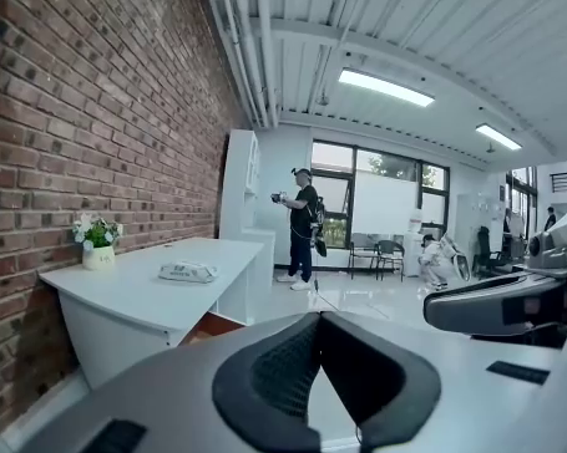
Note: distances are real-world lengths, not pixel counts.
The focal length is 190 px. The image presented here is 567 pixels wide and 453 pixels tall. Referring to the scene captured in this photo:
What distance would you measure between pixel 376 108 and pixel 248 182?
8.316ft

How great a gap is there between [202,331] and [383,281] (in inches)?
119.10

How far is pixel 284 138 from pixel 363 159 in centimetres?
168.6

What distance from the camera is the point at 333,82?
224.9 cm

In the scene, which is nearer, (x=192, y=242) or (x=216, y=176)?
(x=192, y=242)

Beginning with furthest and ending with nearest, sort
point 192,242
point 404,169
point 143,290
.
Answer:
1. point 404,169
2. point 192,242
3. point 143,290

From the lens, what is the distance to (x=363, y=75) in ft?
4.99

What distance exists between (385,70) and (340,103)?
3.572 feet

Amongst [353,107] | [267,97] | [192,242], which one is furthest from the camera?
[353,107]

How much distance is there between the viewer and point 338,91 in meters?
2.43

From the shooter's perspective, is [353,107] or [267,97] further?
[353,107]

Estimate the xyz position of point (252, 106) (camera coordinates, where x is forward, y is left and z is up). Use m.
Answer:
(2.560, 0.514, 1.796)

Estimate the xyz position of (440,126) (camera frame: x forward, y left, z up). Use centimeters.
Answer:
(253.8, -289.9, 194.4)

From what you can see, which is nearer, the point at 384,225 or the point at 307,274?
the point at 307,274

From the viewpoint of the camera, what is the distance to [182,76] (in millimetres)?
999

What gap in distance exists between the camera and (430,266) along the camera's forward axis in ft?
8.16

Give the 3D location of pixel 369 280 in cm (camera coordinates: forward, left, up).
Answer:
(290.3, -144.1, -93.8)

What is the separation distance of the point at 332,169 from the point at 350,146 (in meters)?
0.68

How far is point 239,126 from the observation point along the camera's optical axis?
2.54 meters

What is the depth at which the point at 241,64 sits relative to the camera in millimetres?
1641

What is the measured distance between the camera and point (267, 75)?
6.021 feet

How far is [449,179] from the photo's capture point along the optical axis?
3.47 m

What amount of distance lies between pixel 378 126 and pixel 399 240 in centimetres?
247.7
